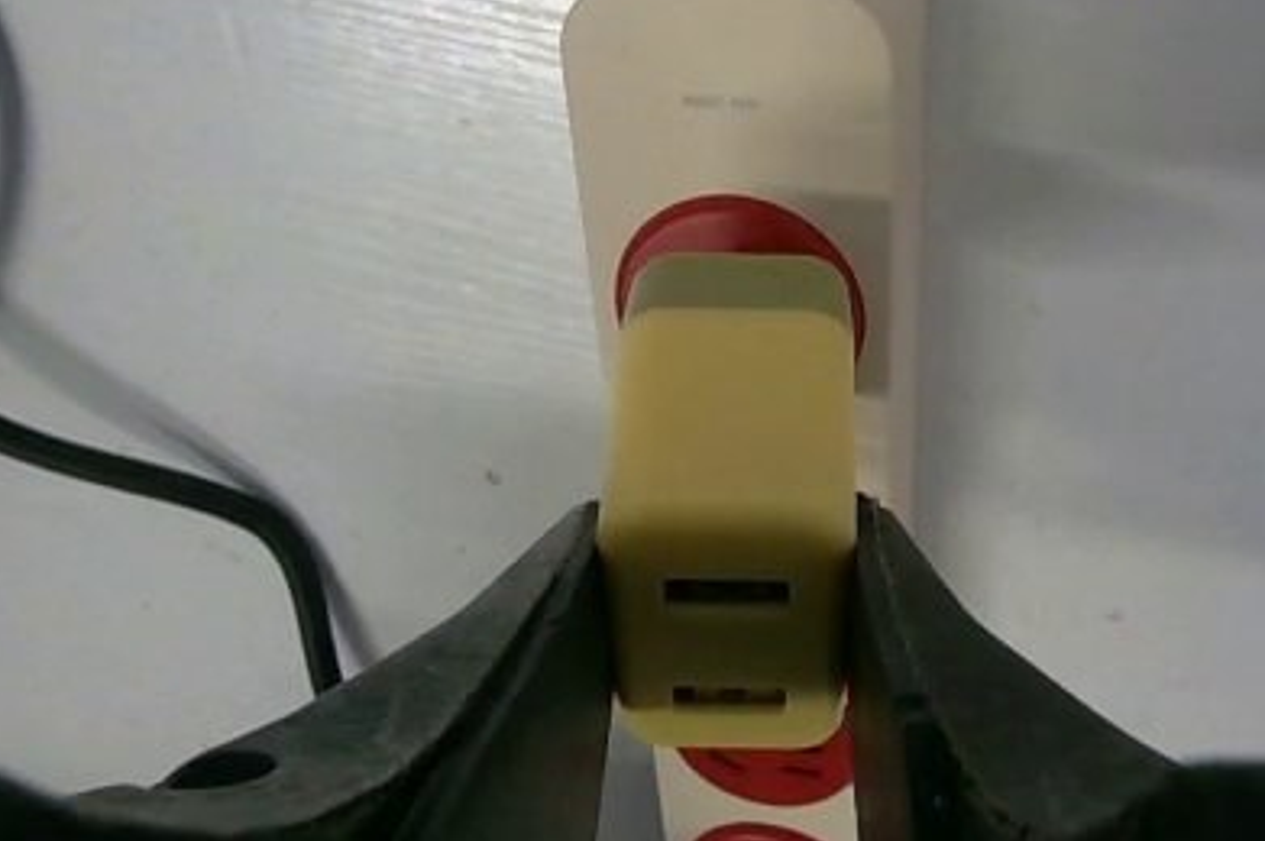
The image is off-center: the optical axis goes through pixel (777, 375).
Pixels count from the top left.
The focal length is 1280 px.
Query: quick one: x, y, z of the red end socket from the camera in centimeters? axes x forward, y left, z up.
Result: (17.2, 1.2, 1.9)
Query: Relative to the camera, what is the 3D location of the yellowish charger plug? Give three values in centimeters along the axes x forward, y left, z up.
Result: (13.5, 0.4, -0.8)
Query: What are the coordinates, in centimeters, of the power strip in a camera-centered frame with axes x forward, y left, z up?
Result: (16.3, 0.4, 4.4)
